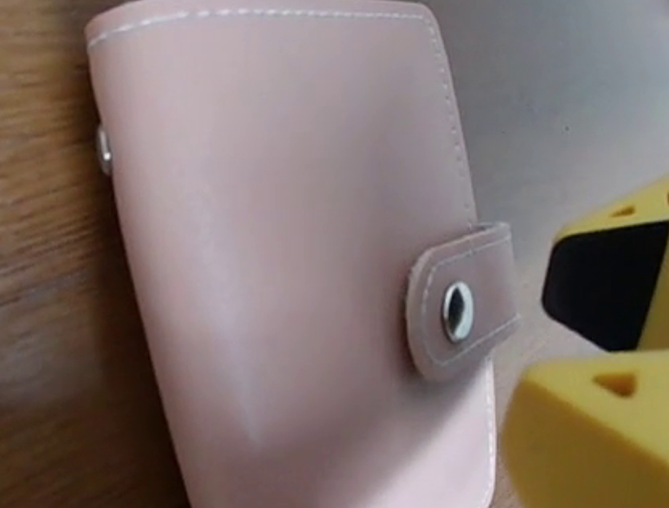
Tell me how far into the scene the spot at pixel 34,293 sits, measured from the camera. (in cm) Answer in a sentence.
The distance between the lens and the spot at pixel 34,293 is 7.7 centimeters.
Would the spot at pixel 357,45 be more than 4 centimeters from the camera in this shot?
Yes
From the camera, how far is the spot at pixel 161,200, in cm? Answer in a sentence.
Measured from the camera, the spot at pixel 161,200 is 7.8 centimeters away.
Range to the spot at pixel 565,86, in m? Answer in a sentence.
In this image, the depth of the spot at pixel 565,86 is roughly 0.196 meters.
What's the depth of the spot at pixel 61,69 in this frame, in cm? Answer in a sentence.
From the lens, the spot at pixel 61,69 is about 8.0 centimeters away.
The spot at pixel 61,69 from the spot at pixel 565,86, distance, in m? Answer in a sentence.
Taking depth into account, the spot at pixel 61,69 and the spot at pixel 565,86 are 0.159 meters apart.
